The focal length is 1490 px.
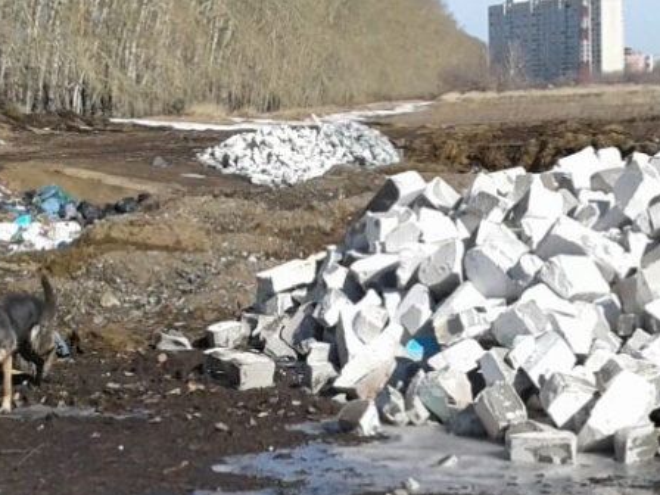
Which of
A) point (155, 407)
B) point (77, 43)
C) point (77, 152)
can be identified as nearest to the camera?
point (155, 407)

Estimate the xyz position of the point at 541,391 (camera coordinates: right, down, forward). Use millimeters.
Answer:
(1209, 824, 8518)

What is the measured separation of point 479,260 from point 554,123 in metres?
29.6

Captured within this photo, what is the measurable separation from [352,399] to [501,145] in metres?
22.9

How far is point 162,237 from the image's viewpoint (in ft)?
52.8

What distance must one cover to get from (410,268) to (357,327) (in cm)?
84

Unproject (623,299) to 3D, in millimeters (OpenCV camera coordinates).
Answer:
(1962, 354, 10011)

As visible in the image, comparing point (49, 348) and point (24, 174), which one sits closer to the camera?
point (49, 348)

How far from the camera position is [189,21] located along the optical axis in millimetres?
60894

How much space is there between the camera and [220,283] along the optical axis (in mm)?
13709

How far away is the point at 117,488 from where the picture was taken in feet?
24.7

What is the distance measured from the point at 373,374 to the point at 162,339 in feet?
8.14

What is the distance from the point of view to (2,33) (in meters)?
44.5

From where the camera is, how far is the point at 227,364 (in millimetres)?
10340

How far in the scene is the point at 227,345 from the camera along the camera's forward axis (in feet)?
37.1

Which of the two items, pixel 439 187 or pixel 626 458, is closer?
pixel 626 458

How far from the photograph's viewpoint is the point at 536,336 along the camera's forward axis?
9.13 metres

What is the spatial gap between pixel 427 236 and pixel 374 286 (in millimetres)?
713

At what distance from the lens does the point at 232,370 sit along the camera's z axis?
33.8 feet

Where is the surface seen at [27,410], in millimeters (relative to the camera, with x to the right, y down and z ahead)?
(-1981, 1064, 9621)

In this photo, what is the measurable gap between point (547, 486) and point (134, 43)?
48886 millimetres

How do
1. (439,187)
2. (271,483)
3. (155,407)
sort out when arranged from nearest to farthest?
(271,483)
(155,407)
(439,187)

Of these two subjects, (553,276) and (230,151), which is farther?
(230,151)
